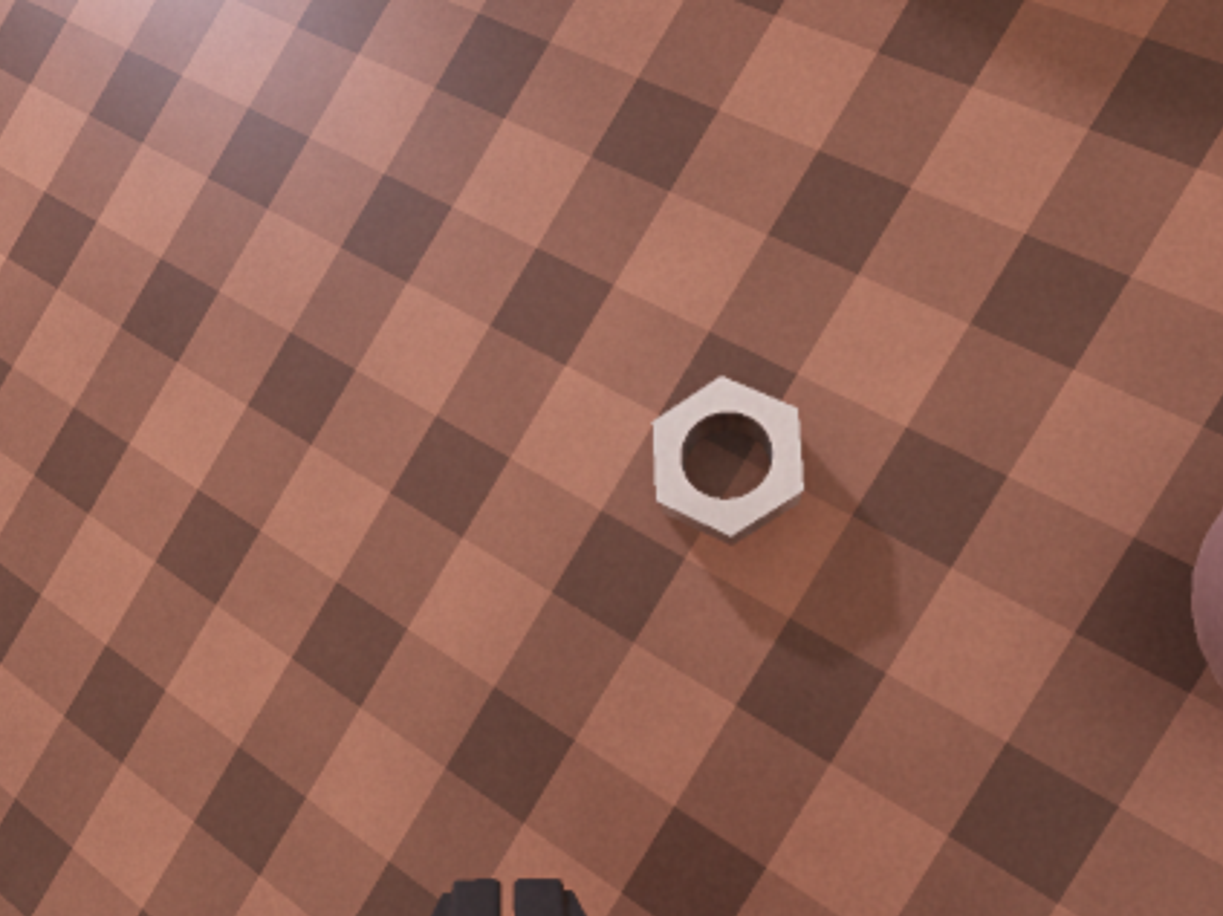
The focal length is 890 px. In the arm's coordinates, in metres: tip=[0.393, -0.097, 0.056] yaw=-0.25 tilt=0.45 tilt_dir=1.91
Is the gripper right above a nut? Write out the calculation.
Nut: at (727, 417)
Spot straight below the gripper: (550, 870)
Offset right in the picture ≈ 0.027 m
Offset up in the picture ≈ 0.063 m
Picture right, in the arm's axes = (cos(yaw), sin(yaw)) = (cos(-0.25), sin(-0.25)) = (0.969, -0.247)
Picture up, in the arm's axes = (-sin(yaw), cos(yaw)) = (0.247, 0.969)
Move = offset right * picture right + offset up * picture up = 0.027 * (0.969, -0.247) + 0.063 * (0.247, 0.969) = (0.042, 0.054) m
New position = tip + move = (0.393, -0.097) + (0.042, 0.054) = (0.435, -0.043) m
Length of the move = sqrt(0.042^2 + 0.054^2) = 0.068 m
Lined up (within 0.02 m)? 0.068 >= 0.02, so no
